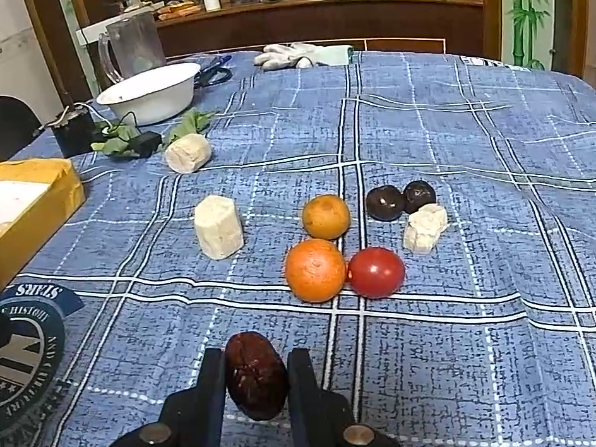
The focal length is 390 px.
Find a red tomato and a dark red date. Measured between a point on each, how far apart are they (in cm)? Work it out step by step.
Red tomato: at (375, 270), depth ≈ 20.3 cm
Dark red date: at (256, 370), depth ≈ 11.0 cm
Offset in the image plane ≈ 7.1 cm
Depth offset = 20.3 - 11.0 = 9.3 cm
Distance = √(offset in the image plane² + depth offset²) = √(7.1² + 9.3²) = 11.7 cm
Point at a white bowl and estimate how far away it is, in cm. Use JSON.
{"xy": [157, 93], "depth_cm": 44.3}
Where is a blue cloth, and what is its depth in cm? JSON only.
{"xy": [567, 336], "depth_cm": 16.3}
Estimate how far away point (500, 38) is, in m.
0.689
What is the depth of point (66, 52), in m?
1.248
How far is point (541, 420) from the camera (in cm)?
13.6
